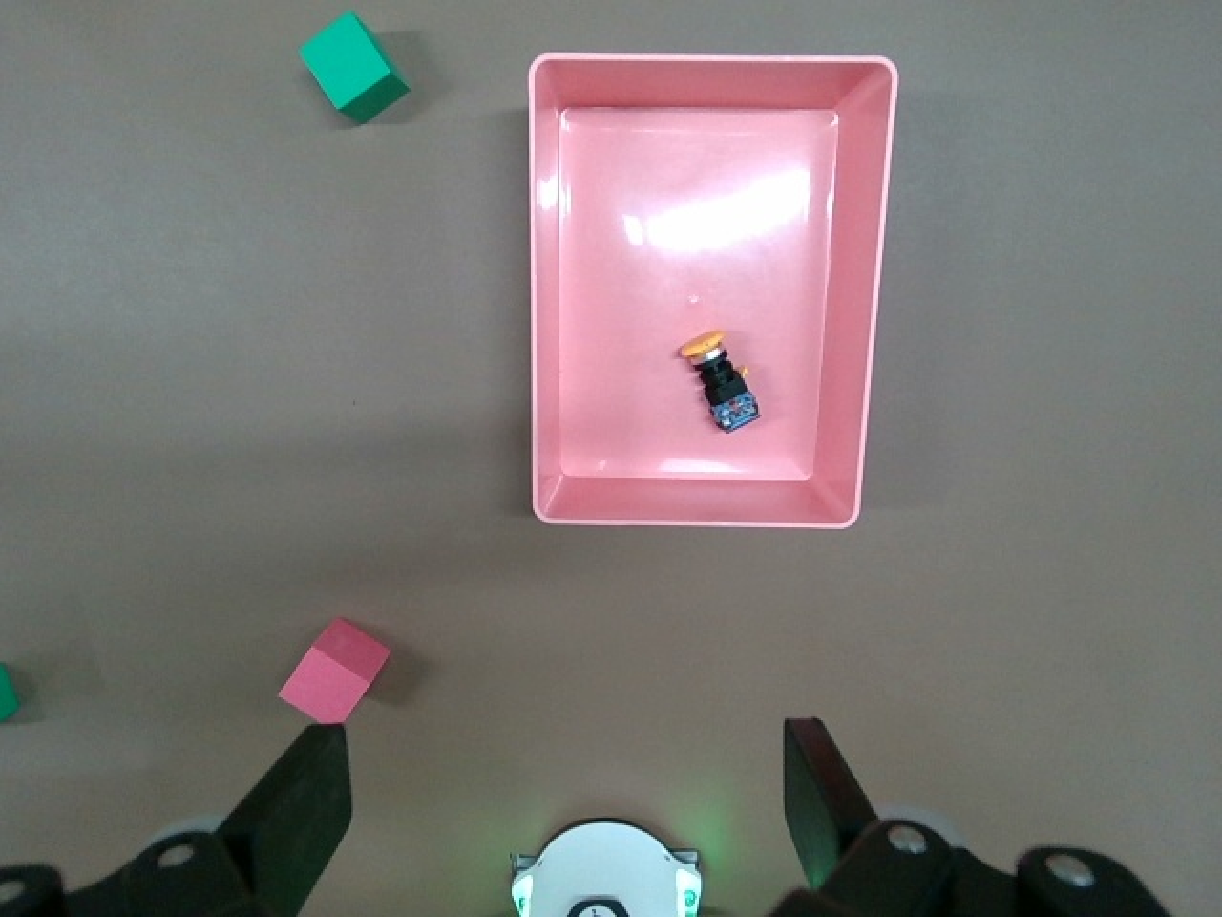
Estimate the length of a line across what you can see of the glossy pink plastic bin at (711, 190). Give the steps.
Real size ≈ 32.0 cm
Edge pixels: (707, 525), (713, 59)
Apparent size = √((713 - 707)² + (525 - 59)²) = 466 px
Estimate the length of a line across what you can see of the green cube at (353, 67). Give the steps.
Real size ≈ 5.1 cm
Edge pixels: (323, 90), (380, 49)
Apparent size = √((380 - 323)² + (90 - 49)²) = 70 px
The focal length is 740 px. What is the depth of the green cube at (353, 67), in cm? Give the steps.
Distance from the camera = focal length · real size / apparent size = 740 · 5.1 / 70 = 53.9 cm
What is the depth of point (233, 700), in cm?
70.7
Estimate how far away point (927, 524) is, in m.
0.645
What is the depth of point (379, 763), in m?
0.718
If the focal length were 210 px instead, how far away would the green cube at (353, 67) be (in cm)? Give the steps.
Distance from the camera = focal length · real size / apparent size = 210 · 5.1 / 70 = 15.3 cm
